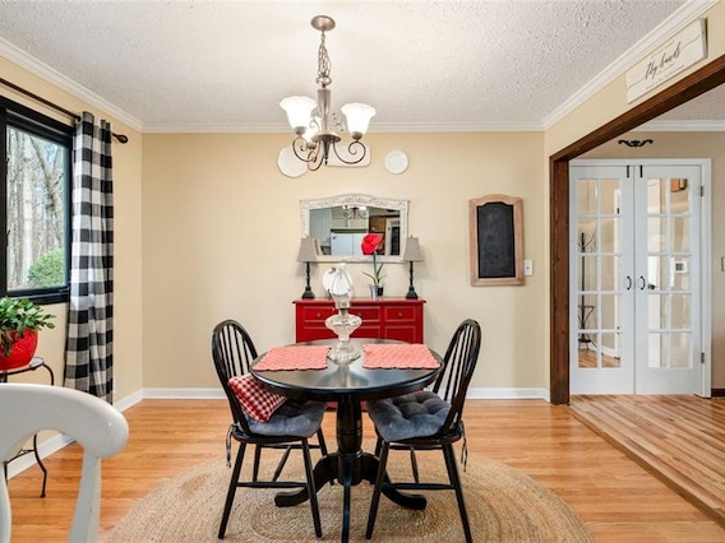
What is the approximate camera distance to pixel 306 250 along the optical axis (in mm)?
3540

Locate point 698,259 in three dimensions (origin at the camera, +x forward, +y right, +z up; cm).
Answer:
(374, 292, 11)

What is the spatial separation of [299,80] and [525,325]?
275cm

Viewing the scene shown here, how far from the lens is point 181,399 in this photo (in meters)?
3.68

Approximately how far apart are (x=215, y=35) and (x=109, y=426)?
7.30 ft

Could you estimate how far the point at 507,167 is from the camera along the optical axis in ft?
12.3

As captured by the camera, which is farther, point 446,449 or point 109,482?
point 109,482

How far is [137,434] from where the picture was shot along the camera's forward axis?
9.57 ft

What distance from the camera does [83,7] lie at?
77.6 inches

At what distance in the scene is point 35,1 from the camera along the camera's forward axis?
1941 millimetres

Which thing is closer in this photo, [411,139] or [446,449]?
[446,449]

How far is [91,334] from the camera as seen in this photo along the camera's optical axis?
283 centimetres

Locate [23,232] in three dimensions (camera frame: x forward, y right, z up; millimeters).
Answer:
(2568, -2142, 246)

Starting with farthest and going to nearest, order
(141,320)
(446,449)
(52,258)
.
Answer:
(141,320), (52,258), (446,449)

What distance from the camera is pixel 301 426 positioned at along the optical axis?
6.04ft

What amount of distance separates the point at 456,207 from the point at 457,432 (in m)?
2.34

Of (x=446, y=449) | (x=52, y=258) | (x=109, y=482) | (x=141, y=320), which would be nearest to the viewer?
(x=446, y=449)

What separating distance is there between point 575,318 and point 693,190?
152 cm

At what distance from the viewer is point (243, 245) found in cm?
371

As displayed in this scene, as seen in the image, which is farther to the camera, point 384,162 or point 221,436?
point 384,162

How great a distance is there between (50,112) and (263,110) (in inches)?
56.2

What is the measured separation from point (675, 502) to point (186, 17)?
11.3 feet

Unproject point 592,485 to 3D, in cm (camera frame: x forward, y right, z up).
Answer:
(229, 123, -115)
